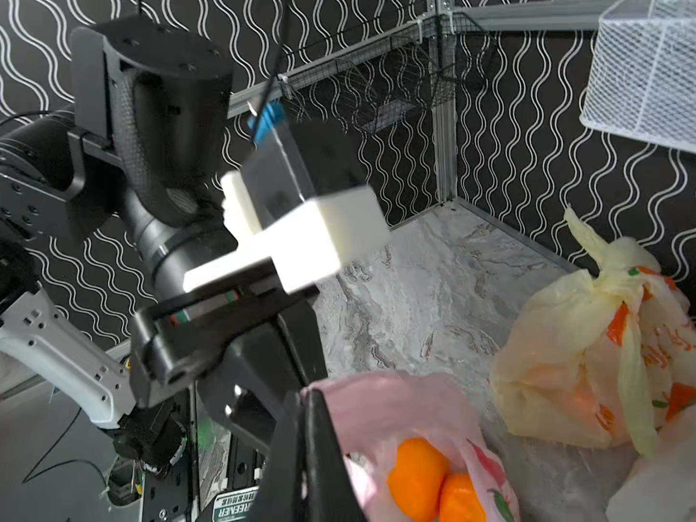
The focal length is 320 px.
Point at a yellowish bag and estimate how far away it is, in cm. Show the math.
Position in the image: (595, 372)
Opposite edges: (564, 442), (653, 257)
Size in pixels = √((653 − 564)² + (442 − 257)²) = 205 px
Physical size ≈ 22.5 cm
Distance from the camera = focal length × physical size ÷ size in pixels = 320 × 22.5 ÷ 205 = 35.1 cm
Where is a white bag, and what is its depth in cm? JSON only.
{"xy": [679, 480], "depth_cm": 26.9}
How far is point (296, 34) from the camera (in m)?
0.606
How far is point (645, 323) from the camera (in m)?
0.340
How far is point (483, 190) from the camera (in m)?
0.780
